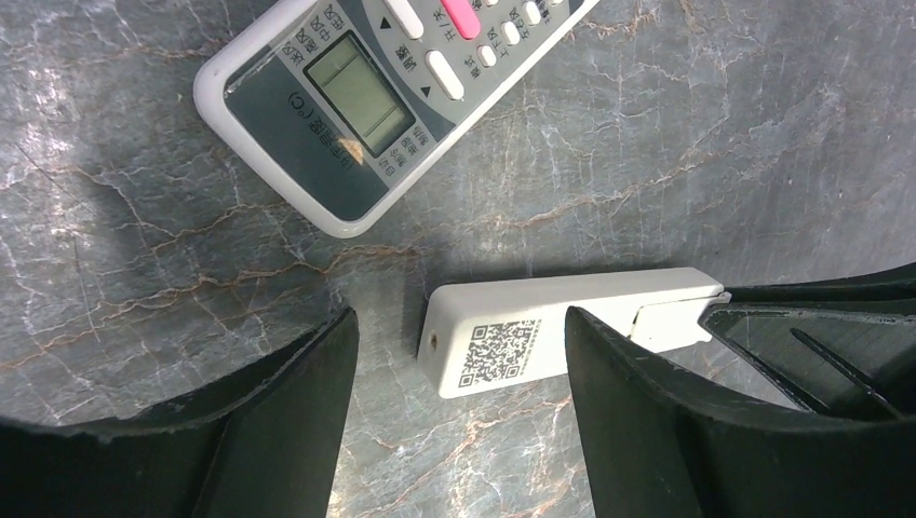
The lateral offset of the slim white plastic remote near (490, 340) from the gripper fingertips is 10 millimeters right.
